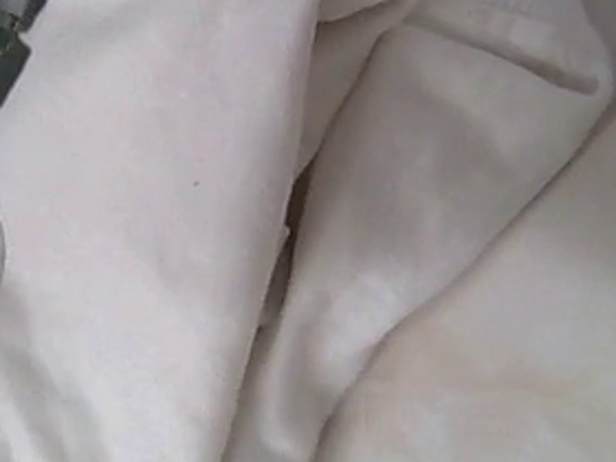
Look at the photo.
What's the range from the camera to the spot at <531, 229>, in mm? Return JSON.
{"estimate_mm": 159}

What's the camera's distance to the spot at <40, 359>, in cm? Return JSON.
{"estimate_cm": 18}

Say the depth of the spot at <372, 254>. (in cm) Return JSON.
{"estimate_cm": 16}

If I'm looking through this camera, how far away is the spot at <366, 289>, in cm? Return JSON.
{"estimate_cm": 16}

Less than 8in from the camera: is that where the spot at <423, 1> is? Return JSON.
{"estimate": true}

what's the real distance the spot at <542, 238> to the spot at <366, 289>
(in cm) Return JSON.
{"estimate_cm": 3}

